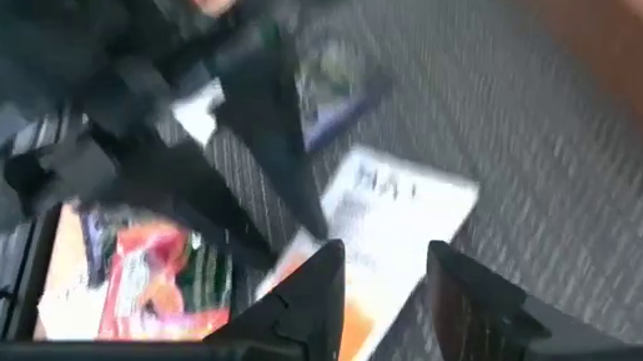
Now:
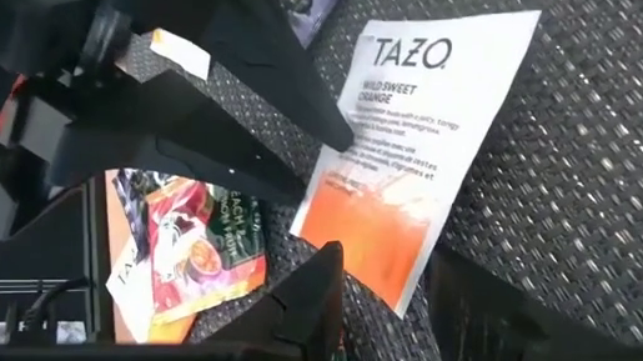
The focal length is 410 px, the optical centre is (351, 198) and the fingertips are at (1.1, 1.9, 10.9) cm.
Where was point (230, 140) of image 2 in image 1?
[224, 206]
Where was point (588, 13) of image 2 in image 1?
[506, 201]
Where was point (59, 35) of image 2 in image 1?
[134, 107]
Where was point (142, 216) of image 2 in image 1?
[106, 247]
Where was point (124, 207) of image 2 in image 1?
[84, 235]
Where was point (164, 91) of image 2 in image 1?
[187, 154]
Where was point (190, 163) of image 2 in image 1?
[188, 215]
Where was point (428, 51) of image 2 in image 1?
[398, 188]
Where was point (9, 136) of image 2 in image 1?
[51, 164]
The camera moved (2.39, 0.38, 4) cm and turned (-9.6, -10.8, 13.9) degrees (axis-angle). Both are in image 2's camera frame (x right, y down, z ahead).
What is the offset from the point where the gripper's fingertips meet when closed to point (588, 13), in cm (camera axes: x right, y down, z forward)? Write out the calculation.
In image 1: (506, 201)
Lens distortion: small
Corrected for the turn = (506, 201) rotated by (9.6, 10.8, -13.9) degrees = (593, 77)
Shift in y = 77 − 13 = 64 px
Pixels from centre = 77 − 198 = -121 px
Depth = (focal length × move down − pixels from centre × move ahead) / shift = (410 × 0.38 − (-121) × 4) / 64 = (155.8 − (-484)) / 64 = 639.8 / 64 = 10.0 cm
Right of the camera = (x − centre x) × depth / focal length = (588 − 351) × 10.0 / 410 = 5.8 cm
Down from the camera = (y − centre y) × depth / focal length = (13 − 198) × 10.0 / 410 = -4.5 cm
Offset = (right, down, depth) − fingertips = (5.8, -4.5, 10.0) − (1.1, 1.9, 10.9) = (4.7, -6.4, -0.9) cm
Would the fingertips close on that exact spot? no
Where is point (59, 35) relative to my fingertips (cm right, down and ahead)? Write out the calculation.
In image 1: (134, 107)
Lens distortion: small
Corrected for the turn = (134, 107) rotated by (9.6, 10.8, -13.9) degrees = (196, 88)
Shift in x = 196 − 59 = 137 px
Pixels from centre = 196 − 351 = -155 px
Depth = (focal length × move right − pixels from centre × move ahead) / shift = (410 × 2.39 − (-155) × 4) / 137 = (979.9 − (-620)) / 137 = 1599.9 / 137 = 11.7 cm
Right of the camera ≈ -8.5 cm
Down from the camera ≈ -4.7 cm
Offset = (right, down, depth) − fingertips = (-8.5, -4.7, 11.7) − (1.1, 1.9, 10.9) = (-9.6, -6.6, 0.8) cm
Would the fingertips close on that exact spot? no
